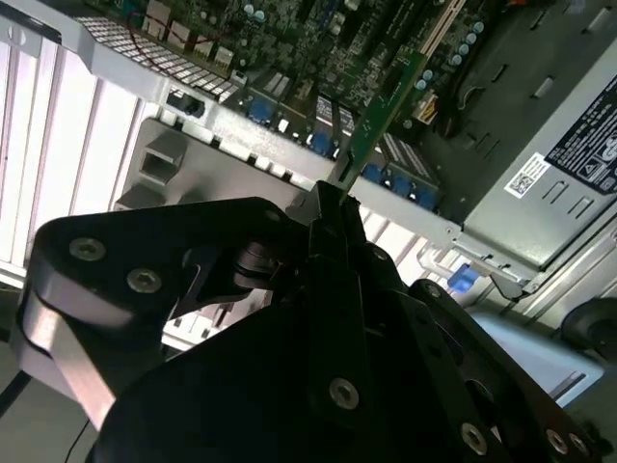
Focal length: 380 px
Is pixel 505,163 further away from the camera than pixel 356,290? Answer: Yes
Is the gap between the camera and pixel 170,102 smaller than 9.9 cm? Answer: No
Tell me the distance between the camera and pixel 209,192. [cm] Answer: 40.7 cm from the camera.
Which of the two, pixel 209,221 or pixel 183,381, is further from the camera? Answer: The more distant is pixel 209,221.
